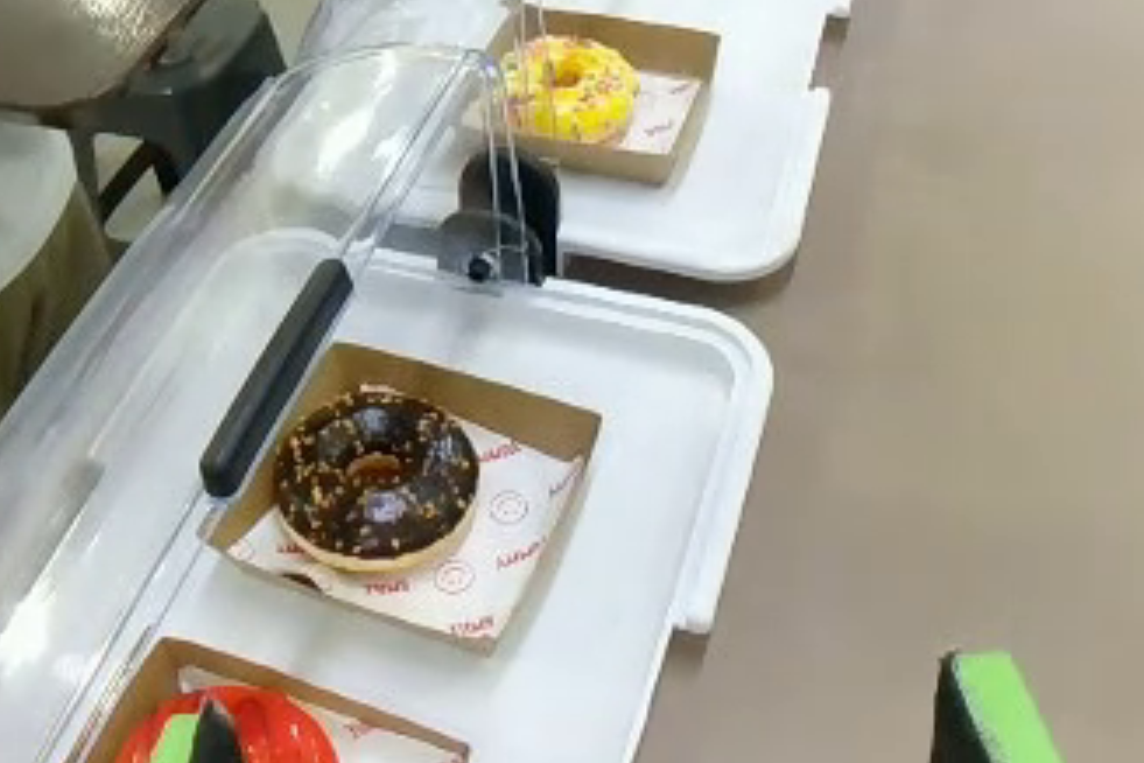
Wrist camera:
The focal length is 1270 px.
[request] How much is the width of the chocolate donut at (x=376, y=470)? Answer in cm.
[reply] 8.9 centimetres
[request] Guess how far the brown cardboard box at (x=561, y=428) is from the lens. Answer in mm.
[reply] 590 millimetres
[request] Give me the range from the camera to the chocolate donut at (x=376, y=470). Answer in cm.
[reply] 56.6 centimetres
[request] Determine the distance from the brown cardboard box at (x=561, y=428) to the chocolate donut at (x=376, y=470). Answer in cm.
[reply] 9.0 centimetres
